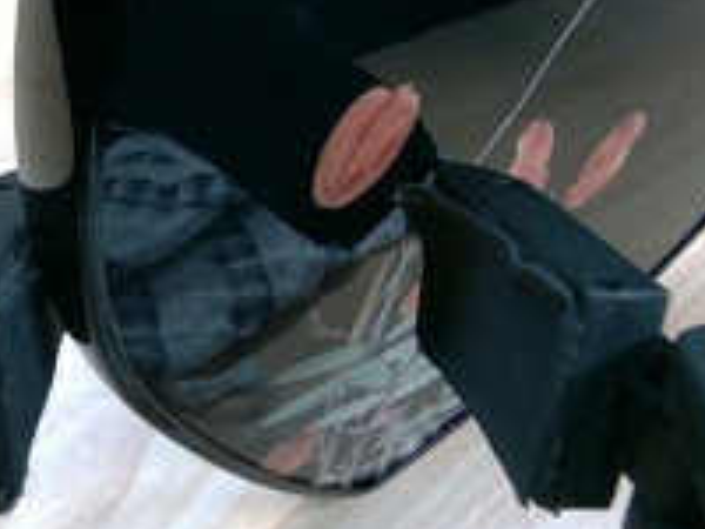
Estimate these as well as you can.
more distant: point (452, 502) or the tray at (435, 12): point (452, 502)
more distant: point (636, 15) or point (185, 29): point (636, 15)
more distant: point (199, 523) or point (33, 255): point (199, 523)
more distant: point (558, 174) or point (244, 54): point (558, 174)
